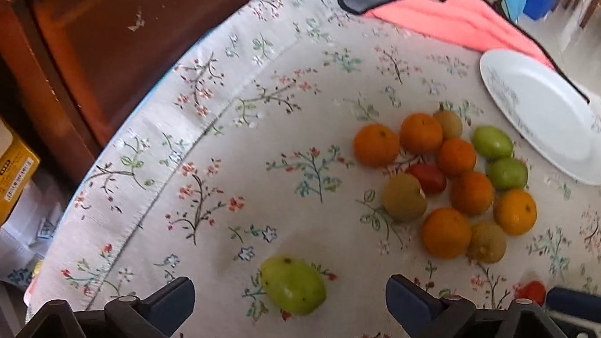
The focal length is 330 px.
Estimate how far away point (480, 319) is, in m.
0.08
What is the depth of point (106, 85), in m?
0.19
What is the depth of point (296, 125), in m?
0.24
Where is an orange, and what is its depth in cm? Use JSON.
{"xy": [446, 233], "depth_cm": 18.1}
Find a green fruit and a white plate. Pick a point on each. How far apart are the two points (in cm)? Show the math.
Green fruit: at (295, 286), depth ≈ 16.1 cm
White plate: at (548, 112), depth ≈ 28.3 cm
Difference in the image plane ≈ 32.9 cm
Depth difference = 28.3 - 16.1 = 12.2 cm
Total distance = sqrt(difference in the image plane^2 + depth difference^2) = sqrt(32.9^2 + 12.2^2) = 35.1 cm
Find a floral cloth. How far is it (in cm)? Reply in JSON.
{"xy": [234, 168], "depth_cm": 22.4}
